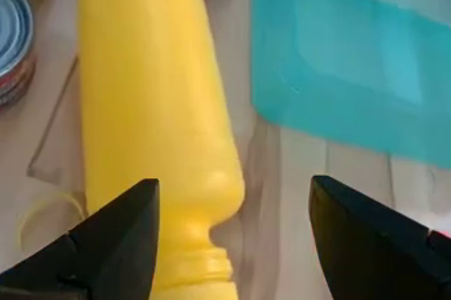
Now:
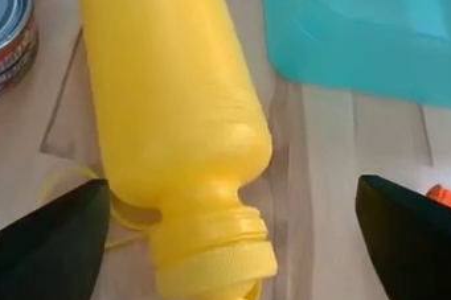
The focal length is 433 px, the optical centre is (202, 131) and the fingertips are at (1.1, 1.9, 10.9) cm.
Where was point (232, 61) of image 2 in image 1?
[215, 110]
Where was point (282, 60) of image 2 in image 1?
[263, 104]
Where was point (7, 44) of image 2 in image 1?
[5, 73]
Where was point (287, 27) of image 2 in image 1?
[270, 74]
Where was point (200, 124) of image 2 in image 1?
[180, 169]
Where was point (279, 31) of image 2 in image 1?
[263, 77]
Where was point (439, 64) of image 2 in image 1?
[407, 123]
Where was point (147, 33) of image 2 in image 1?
[139, 79]
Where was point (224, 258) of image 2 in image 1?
[190, 295]
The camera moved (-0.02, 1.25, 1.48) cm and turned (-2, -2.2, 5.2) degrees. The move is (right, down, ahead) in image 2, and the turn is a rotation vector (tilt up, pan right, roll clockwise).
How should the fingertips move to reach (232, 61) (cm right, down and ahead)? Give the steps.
Same point in image 1: (215, 110)
Lens distortion: small
Corrected for the turn = (215, 110) rotated by (2, 2.2, -5.2) degrees = (229, 93)
Parallax in y = 93 - 61 = 32 px
Pixels from centre = 93 - 131 = -38 px
Depth = (focal length * move down - pixels from centre * move ahead) / parallax = (433 * 1.25 - (-38) * 1.48) / 32 = (541.25 - (-56.24)) / 32 = 597.49 / 32 = 18.7 cm
Right of the camera = (x - centre x) * depth / focal length = (232 - 202) * 18.7 / 433 = 1.3 cm
Down from the camera = (y - centre y) * depth / focal length = (61 - 131) * 18.7 / 433 = -3.0 cm
Offset = (right, down, depth) - fingertips = (1.3, -3.0, 18.7) - (1.1, 1.9, 10.9) = (0.2, -4.9, 7.8) cm
Would closing now pinch that exact spot? no
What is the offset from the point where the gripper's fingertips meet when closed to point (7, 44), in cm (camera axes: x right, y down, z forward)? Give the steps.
Same point in image 1: (5, 73)
Lens distortion: small
Corrected for the turn = (5, 73) rotated by (2, 2.2, -5.2) degrees = (19, 76)
Parallax in y = 76 - 44 = 32 px
Pixels from centre = 76 - 131 = -55 px
Depth = (focal length * move down - pixels from centre * move ahead) / parallax = (433 * 1.25 - (-55) * 1.48) / 32 = (541.25 - (-81.4)) / 32 = 622.65 / 32 = 19.5 cm
Right of the camera = (x - centre x) * depth / focal length = (7 - 202) * 19.5 / 433 = -8.8 cm
Down from the camera = (y - centre y) * depth / focal length = (44 - 131) * 19.5 / 433 = -3.9 cm
Offset = (right, down, depth) - fingertips = (-8.8, -3.9, 19.5) - (1.1, 1.9, 10.9) = (-9.9, -5.8, 8.6) cm
Would closing now pinch that exact spot? no
